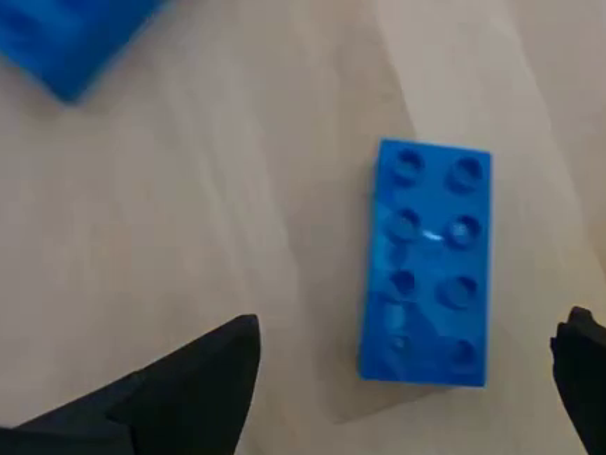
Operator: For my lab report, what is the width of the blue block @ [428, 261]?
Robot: 29 mm
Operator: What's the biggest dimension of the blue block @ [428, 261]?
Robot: 59 mm
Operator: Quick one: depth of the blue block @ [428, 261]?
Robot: 111 mm
